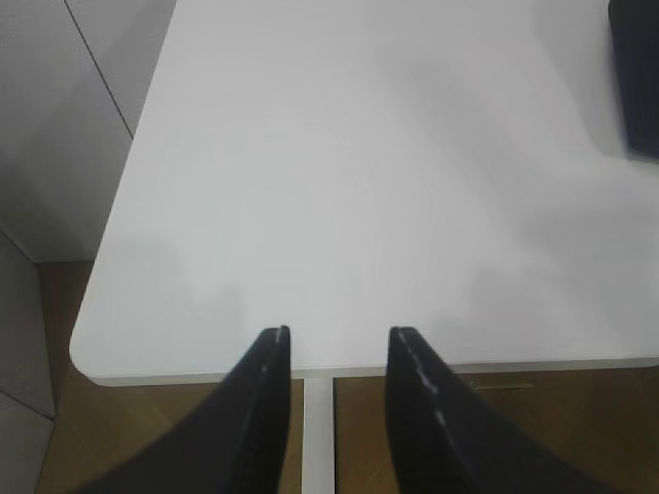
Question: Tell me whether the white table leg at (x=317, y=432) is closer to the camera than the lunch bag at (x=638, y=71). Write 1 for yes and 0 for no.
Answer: 0

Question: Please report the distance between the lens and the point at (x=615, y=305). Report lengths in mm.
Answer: Estimated at 350 millimeters.

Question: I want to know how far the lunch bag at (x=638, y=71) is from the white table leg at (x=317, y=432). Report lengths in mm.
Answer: It's about 881 millimeters.

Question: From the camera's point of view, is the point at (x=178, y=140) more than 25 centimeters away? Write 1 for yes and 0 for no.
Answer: 1

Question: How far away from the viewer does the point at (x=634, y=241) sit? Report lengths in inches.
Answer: Roughly 15.0 inches.

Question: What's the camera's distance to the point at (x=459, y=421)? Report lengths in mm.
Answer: It's 78 millimeters away.

